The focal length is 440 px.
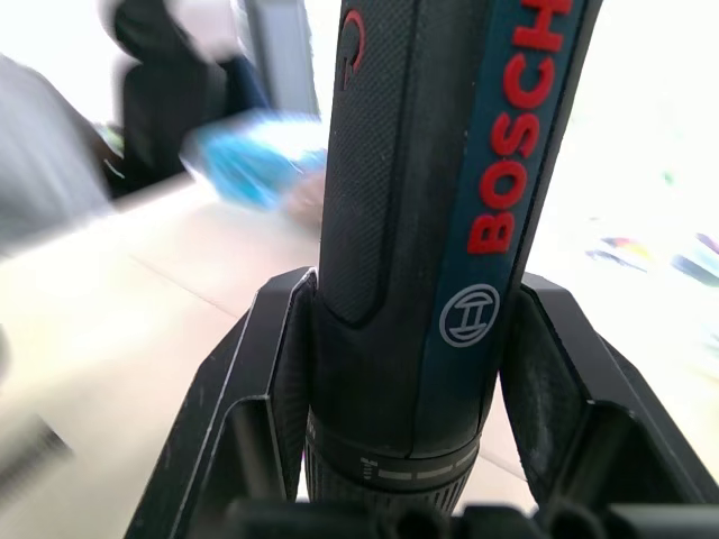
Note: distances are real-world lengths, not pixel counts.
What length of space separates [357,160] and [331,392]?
0.134ft

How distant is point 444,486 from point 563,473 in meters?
0.027

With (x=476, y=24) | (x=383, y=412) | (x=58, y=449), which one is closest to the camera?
(x=476, y=24)

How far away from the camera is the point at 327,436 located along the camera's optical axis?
0.082 m

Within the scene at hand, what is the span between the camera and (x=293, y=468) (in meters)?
0.070

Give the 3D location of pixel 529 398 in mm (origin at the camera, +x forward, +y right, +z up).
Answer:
(72, 28, -22)

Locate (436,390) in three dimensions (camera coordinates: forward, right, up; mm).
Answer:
(72, 12, -20)

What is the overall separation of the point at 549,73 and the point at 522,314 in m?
0.039

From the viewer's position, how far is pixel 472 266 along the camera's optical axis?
2.47 inches

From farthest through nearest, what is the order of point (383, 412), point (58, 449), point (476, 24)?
point (58, 449)
point (383, 412)
point (476, 24)

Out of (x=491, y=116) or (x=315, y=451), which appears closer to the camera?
(x=491, y=116)

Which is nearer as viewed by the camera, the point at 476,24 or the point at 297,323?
the point at 476,24

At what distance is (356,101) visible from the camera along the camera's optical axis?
0.061 metres

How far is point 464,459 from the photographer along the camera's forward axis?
83 mm

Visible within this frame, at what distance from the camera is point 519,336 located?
0.252 ft

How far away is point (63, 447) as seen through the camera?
0.310 m

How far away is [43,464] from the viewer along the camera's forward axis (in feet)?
0.986

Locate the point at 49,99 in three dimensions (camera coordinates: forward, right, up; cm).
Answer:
(91.1, -64.9, 34.9)

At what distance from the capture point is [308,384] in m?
0.083

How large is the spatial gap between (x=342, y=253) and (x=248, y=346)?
2.0cm

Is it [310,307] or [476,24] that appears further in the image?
[310,307]

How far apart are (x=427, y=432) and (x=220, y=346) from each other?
38 millimetres
